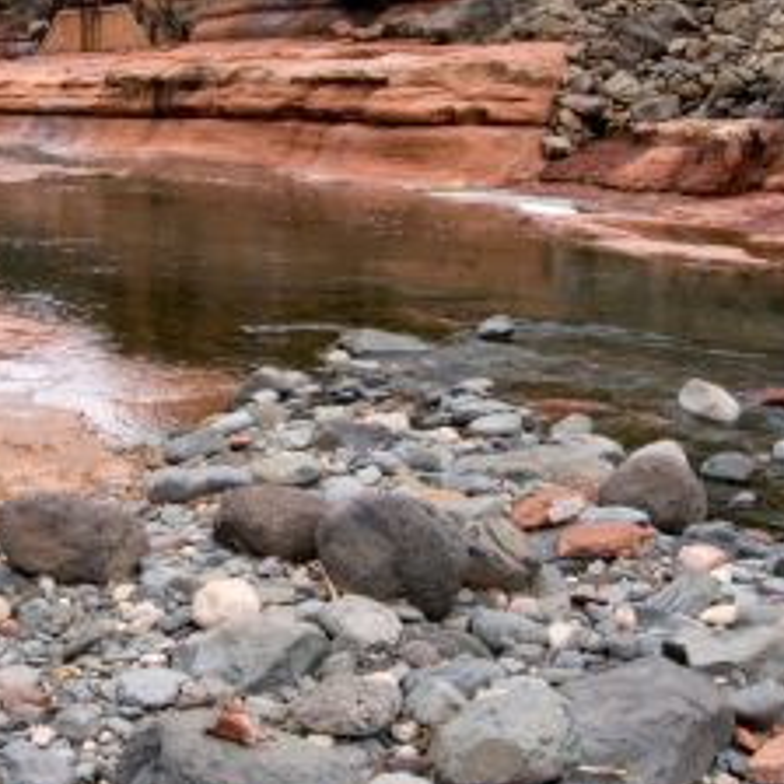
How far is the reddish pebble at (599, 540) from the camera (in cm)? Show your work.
Opposite edges: (556, 540), (653, 537)
Real size ≈ 34.2 cm
Apparent size = √((653 - 556)² + (540 - 537)²) = 97 px
Focal length ≈ 1290 px
Distance from the camera = focal length · real size / apparent size = 1290 · 34.2 / 97 = 454.8 cm
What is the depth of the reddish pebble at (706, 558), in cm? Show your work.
Opposite edges: (676, 555), (729, 561)
Real size ≈ 18.4 cm
Apparent size = √((729 - 676)² + (561 - 555)²) = 53 px
Distance from the camera = focal length · real size / apparent size = 1290 · 18.4 / 53 = 447.8 cm
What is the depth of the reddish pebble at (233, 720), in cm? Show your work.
Opposite edges: (207, 728), (257, 728)
Real size ≈ 11.4 cm
Apparent size = 257 - 207 = 50 px
Distance from the camera = focal length · real size / apparent size = 1290 · 11.4 / 50 = 294.1 cm
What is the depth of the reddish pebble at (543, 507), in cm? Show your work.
Opposite edges: (512, 521), (586, 496)
Real size ≈ 29.6 cm
Apparent size = √((586 - 512)² + (521 - 496)²) = 78 px
Distance from the camera = focal length · real size / apparent size = 1290 · 29.6 / 78 = 489.5 cm
